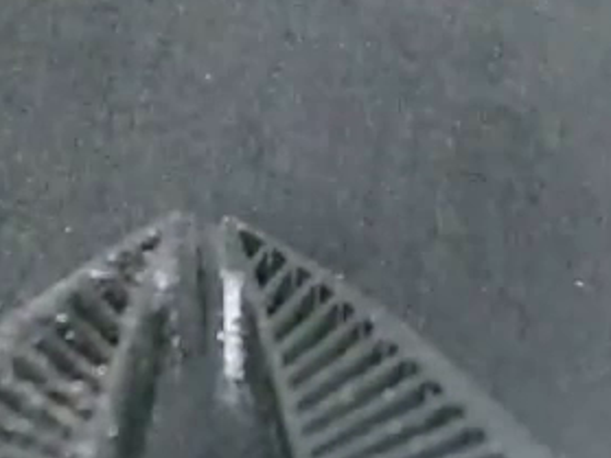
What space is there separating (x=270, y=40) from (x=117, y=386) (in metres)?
0.094

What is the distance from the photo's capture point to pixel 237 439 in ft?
0.518

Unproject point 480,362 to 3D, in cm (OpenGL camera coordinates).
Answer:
(3.3, -2.5, -19.2)

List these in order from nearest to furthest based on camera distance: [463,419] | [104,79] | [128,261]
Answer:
[463,419]
[128,261]
[104,79]

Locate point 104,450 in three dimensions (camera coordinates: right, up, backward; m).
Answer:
(-0.020, -0.021, -0.100)

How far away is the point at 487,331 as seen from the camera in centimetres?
19.4

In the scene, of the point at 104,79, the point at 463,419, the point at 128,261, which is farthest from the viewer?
the point at 104,79

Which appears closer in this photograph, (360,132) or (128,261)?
(128,261)

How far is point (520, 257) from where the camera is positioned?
200 millimetres

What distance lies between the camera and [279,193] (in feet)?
0.588

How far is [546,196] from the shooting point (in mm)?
205

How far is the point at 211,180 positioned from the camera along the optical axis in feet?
0.572

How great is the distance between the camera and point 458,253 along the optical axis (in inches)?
7.64

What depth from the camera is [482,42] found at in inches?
8.07

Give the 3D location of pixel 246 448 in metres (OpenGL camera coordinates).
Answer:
(-0.009, -0.033, -0.158)

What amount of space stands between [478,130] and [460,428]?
0.111 metres

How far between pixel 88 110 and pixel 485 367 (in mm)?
88

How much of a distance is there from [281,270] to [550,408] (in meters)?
0.092

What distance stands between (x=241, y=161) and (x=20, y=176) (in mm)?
39

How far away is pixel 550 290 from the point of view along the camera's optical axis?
202mm

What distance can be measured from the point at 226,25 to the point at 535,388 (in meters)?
0.091

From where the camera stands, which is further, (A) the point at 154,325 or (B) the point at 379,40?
(B) the point at 379,40

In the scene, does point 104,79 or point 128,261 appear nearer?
point 128,261
